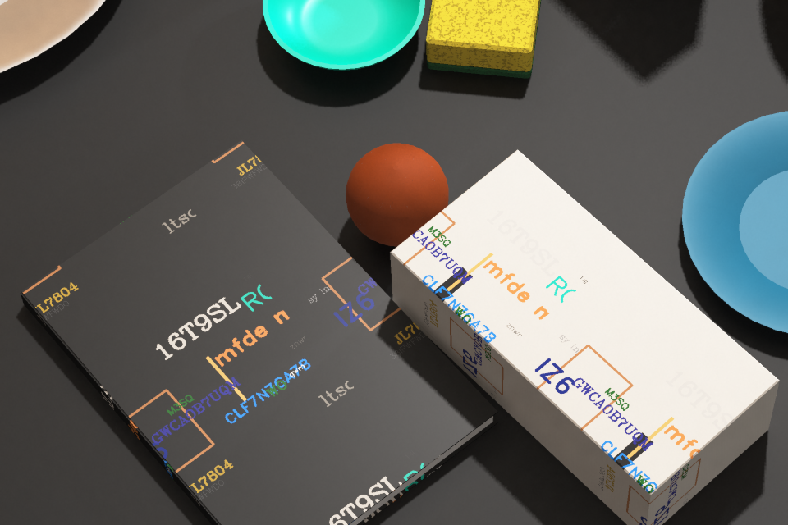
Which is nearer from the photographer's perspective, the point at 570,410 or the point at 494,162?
the point at 570,410

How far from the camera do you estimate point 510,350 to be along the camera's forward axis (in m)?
1.291

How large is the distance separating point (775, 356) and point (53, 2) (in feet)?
1.537

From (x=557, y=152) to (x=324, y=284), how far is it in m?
0.160

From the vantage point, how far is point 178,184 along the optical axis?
139.9cm

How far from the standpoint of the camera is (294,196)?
4.570ft

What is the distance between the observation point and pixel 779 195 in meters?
1.396

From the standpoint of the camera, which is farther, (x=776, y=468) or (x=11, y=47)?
(x=11, y=47)

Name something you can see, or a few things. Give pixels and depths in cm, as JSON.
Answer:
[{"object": "box", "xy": [582, 342], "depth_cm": 129.2}]

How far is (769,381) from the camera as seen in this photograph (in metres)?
1.277

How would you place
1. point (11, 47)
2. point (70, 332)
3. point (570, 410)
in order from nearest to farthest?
point (570, 410) < point (70, 332) < point (11, 47)

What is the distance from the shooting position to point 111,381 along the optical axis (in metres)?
1.338

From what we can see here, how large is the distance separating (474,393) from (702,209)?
17.1 cm

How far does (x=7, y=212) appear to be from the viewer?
1.410 m

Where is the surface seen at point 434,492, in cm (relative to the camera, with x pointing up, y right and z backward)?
(-12.1, 2.1, -131.6)

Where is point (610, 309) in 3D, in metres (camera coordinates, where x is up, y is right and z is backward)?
(-0.025, 0.113, -1.301)

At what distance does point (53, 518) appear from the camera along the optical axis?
131.5 centimetres

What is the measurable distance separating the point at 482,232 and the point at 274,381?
13.6 cm
